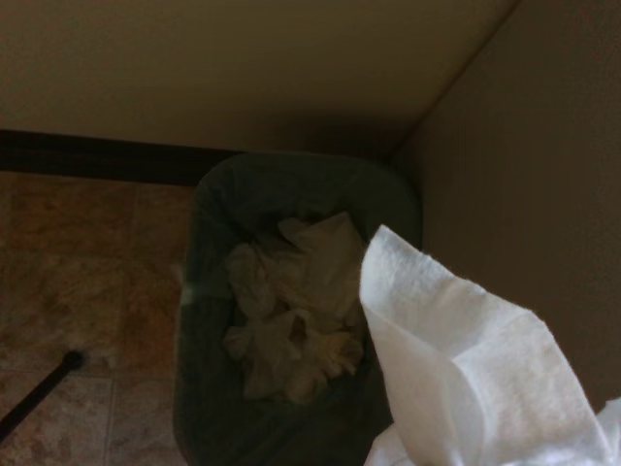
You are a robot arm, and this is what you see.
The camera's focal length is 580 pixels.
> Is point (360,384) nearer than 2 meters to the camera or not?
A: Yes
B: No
A
